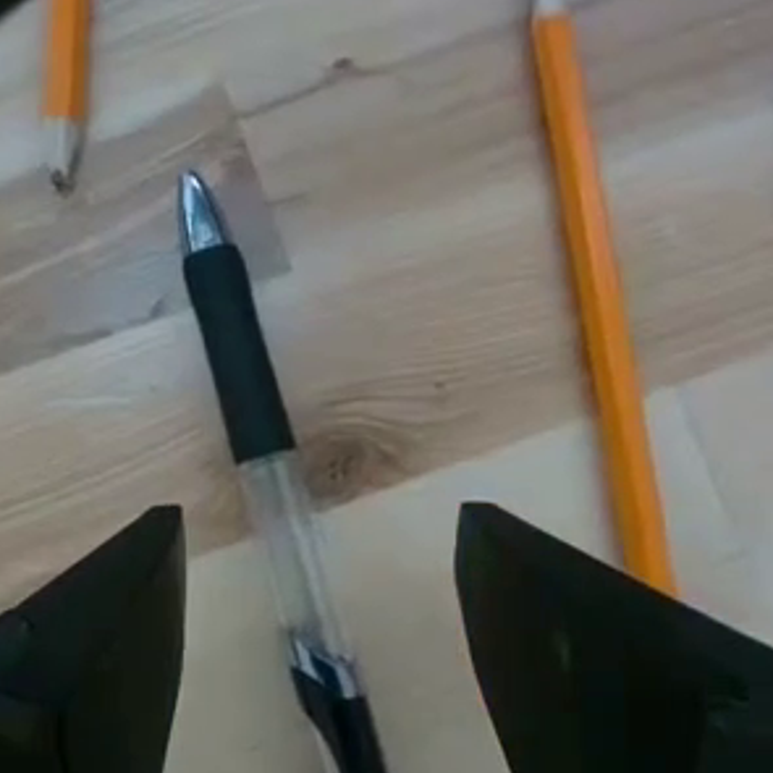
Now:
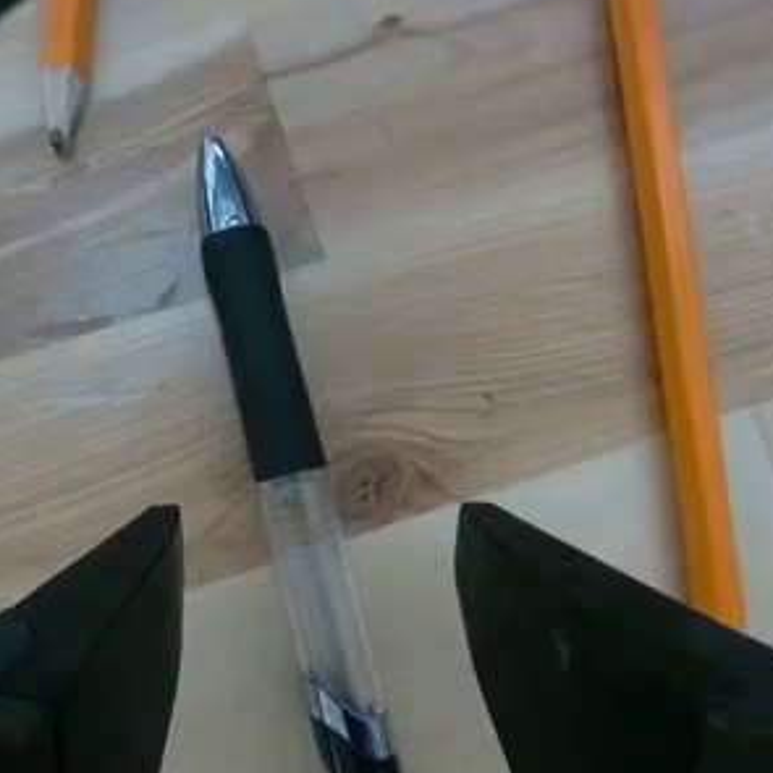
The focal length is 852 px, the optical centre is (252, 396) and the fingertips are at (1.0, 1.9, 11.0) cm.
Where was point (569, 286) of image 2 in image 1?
[509, 287]
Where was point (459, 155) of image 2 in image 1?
[407, 177]
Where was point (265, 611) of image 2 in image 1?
[251, 578]
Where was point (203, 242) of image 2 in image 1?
[184, 261]
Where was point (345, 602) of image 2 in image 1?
[316, 564]
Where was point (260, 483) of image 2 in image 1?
[240, 465]
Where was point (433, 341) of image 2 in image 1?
[390, 339]
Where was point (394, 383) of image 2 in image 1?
[356, 377]
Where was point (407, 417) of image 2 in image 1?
[369, 406]
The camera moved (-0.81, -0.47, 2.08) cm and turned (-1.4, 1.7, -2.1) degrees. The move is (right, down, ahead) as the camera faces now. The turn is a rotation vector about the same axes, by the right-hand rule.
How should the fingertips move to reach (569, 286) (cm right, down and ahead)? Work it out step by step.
Same point in image 1: (509, 287)
Lens distortion: small
Corrected for the turn = (509, 287) rotated by (1.4, -1.7, 2.1) degrees = (487, 276)
Disparity in x = 487 - 569 = -82 px
Pixels from centre = 487 - 252 = 235 px
Depth = (focal length * move right - pixels from centre * move ahead) / disparity = (852 * (-0.81) - 235 * 2.08) / (-82) = (-690.12 - 488.8) / (-82) = -1178.92 / (-82) = 14.4 cm
Right of the camera = (x - centre x) * depth / focal length = (569 - 252) * 14.4 / 852 = 5.4 cm
Down from the camera = (y - centre y) * depth / focal length = (286 - 396) * 14.4 / 852 = -1.9 cm
Offset = (right, down, depth) - fingertips = (5.4, -1.9, 14.4) - (1.0, 1.9, 11.0) = (4.4, -3.8, 3.4) cm
Between the fingers? no
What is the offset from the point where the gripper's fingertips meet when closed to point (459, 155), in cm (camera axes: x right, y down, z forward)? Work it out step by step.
Same point in image 1: (407, 177)
Lens distortion: small
Corrected for the turn = (407, 177) rotated by (1.4, -1.7, 2.1) degrees = (390, 161)
Disparity in x = 390 - 459 = -69 px
Pixels from centre = 390 - 252 = 138 px
Depth = (focal length * move right - pixels from centre * move ahead) / disparity = (852 * (-0.81) - 138 * 2.08) / (-69) = (-690.12 - 287.04) / (-69) = -977.16 / (-69) = 14.2 cm
Right of the camera = (x - centre x) * depth / focal length = (459 - 252) * 14.2 / 852 = 3.4 cm
Down from the camera = (y - centre y) * depth / focal length = (155 - 396) * 14.2 / 852 = -4.0 cm
Offset = (right, down, depth) - fingertips = (3.4, -4.0, 14.2) - (1.0, 1.9, 11.0) = (2.4, -5.9, 3.2) cm
Between the fingers? no
